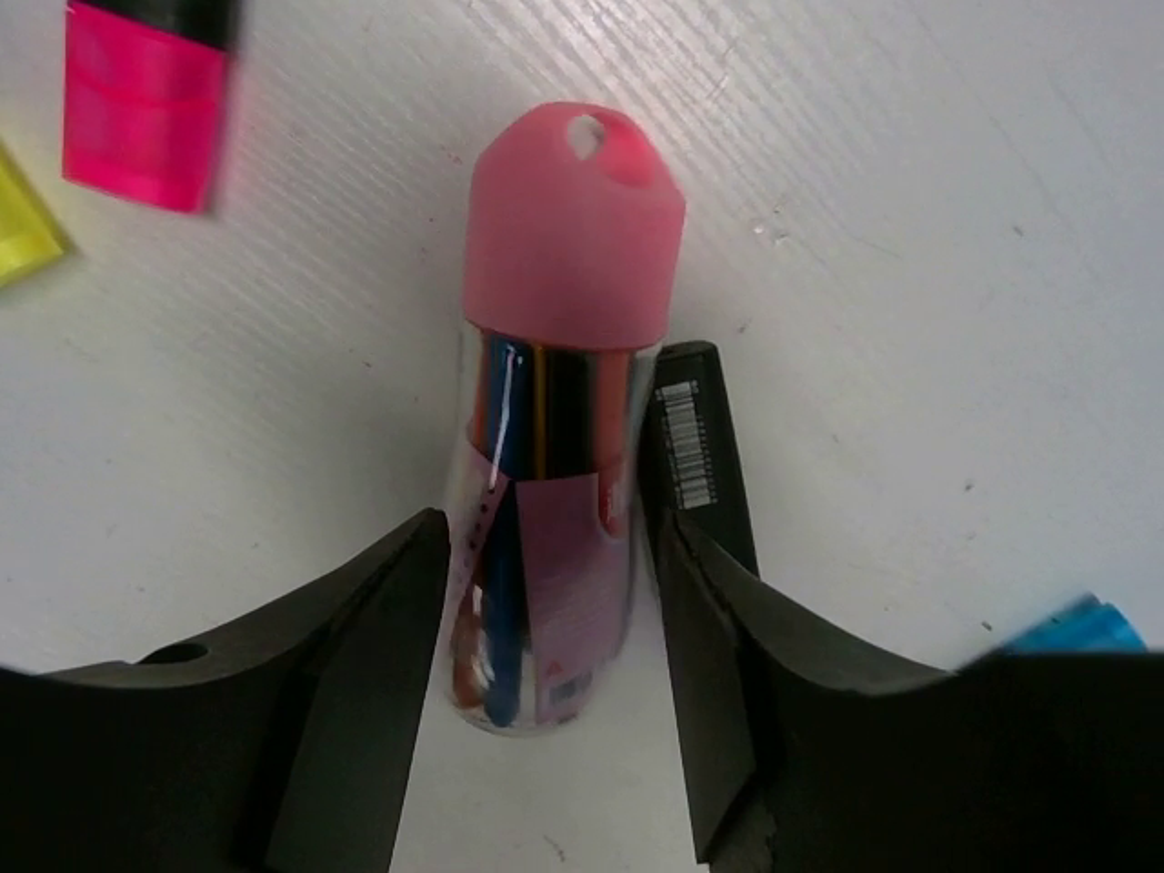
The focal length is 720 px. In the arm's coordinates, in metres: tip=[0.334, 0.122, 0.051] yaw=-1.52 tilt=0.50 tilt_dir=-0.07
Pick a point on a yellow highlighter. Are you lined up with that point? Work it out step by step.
Yellow highlighter: at (30, 235)
Spot straight below the gripper: (552, 526)
Error right in the picture ≈ -0.107 m
Error up in the picture ≈ 0.057 m
Picture right, in the arm's axes = (cos(yaw), sin(yaw)) = (cos(-1.52), sin(-1.52)) = (0.051, -0.999)
Picture up, in the arm's axes = (-sin(yaw), cos(yaw)) = (0.999, 0.051)
Move = error right · picture right + error up · picture up = -0.107 · (0.051, -0.999) + 0.057 · (0.999, 0.051) = (0.051, 0.110) m
Target = tip + move = (0.334, 0.122) + (0.051, 0.110) = (0.385, 0.232) m
Distance to move = √(0.051² + 0.110²) = 0.121 m
Lined up (within 0.02 m)? 0.121 ≥ 0.02, so no
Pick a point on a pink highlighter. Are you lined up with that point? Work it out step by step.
Pink highlighter: at (142, 59)
Spot straight below the gripper: (552, 526)
Error right in the picture ≈ -0.074 m
Error up in the picture ≈ 0.088 m
Picture right, in the arm's axes = (cos(yaw), sin(yaw)) = (cos(-1.52), sin(-1.52)) = (0.051, -0.999)
Picture up, in the arm's axes = (-sin(yaw), cos(yaw)) = (0.999, 0.051)
Move = error right · picture right + error up · picture up = -0.074 · (0.051, -0.999) + 0.088 · (0.999, 0.051) = (0.084, 0.078) m
Target = tip + move = (0.334, 0.122) + (0.084, 0.078) = (0.418, 0.200) m
Distance to move = √(0.084² + 0.078²) = 0.115 m
Lined up (within 0.02 m)? 0.115 ≥ 0.02, so no
